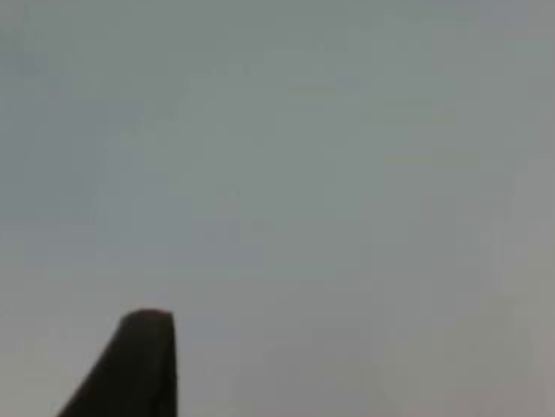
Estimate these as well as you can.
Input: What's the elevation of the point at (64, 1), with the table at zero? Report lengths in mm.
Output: Approximately 0 mm
